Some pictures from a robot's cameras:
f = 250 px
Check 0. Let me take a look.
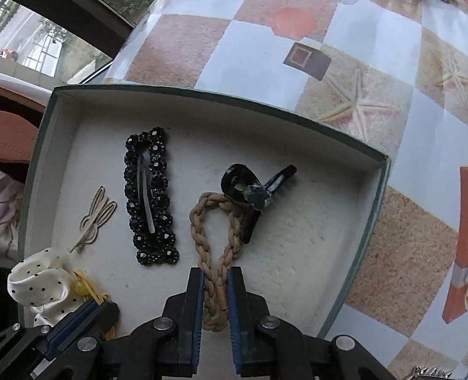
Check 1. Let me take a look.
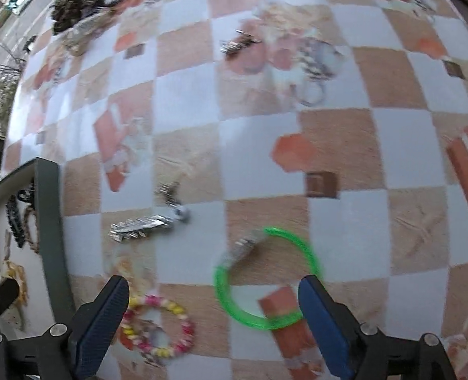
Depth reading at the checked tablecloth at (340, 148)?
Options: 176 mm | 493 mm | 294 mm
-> 176 mm
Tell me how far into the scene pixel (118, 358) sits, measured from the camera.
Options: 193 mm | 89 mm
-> 193 mm
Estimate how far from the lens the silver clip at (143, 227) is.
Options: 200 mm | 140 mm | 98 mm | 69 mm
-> 200 mm
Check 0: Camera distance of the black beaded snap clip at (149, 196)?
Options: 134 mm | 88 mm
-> 134 mm
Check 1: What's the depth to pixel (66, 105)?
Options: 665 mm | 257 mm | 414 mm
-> 257 mm
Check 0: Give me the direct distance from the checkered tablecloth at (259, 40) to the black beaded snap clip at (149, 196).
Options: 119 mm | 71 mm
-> 119 mm
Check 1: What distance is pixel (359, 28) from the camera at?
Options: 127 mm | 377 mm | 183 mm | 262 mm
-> 183 mm
